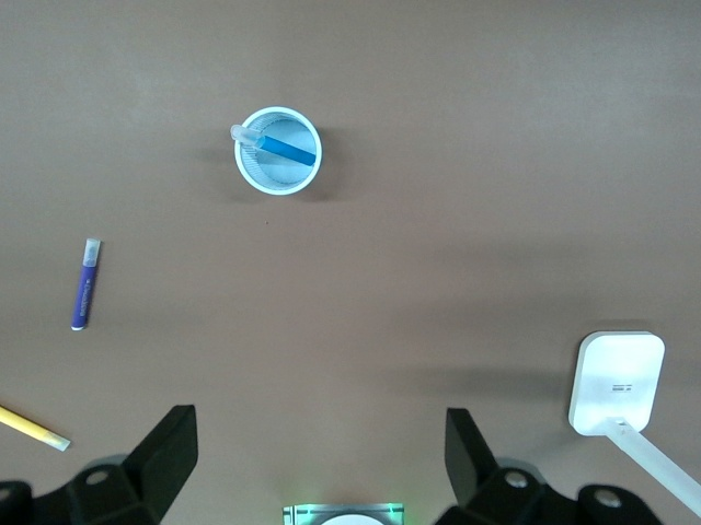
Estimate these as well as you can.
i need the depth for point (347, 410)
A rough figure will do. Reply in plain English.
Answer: Around 636 mm.
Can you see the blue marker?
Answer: Yep.
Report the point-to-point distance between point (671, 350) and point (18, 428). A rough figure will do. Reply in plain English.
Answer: Estimated: 972 mm.
